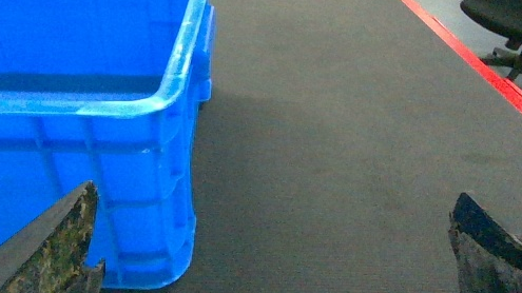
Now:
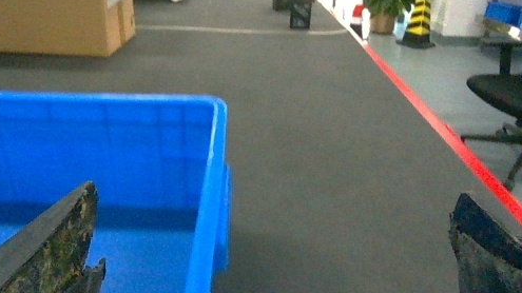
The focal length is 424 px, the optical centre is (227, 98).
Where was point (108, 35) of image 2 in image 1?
out of view
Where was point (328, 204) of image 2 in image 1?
[313, 76]
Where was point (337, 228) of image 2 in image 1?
[321, 93]
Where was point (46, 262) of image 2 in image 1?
on the gripper
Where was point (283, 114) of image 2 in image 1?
[272, 9]
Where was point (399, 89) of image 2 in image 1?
out of view
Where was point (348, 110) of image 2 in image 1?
[337, 5]
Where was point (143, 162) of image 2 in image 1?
[131, 26]
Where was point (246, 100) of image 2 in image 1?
out of view
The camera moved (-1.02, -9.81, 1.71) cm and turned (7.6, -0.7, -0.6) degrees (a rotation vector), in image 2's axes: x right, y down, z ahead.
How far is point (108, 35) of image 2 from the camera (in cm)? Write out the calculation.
In image 1: out of view, so can't triangulate
Estimated depth ~ 115.8 cm
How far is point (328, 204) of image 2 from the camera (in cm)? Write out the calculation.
In image 1: (313, 76)
Lens distortion: small
Without the rotation = (313, 76) rotated by (-7.6, 0.7, 0.6) degrees = (319, 133)
Disparity in y = 133 - 204 = -71 px
Pixels from centre = 133 - 98 = 35 px
Depth = (focal length * move down - pixels from centre * move ahead) / disparity = (424 * (-9.81) - 35 * 1.71) / (-71) = (-4159.44 - 59.85) / (-71) = -4219.29 / (-71) = 59.4 cm
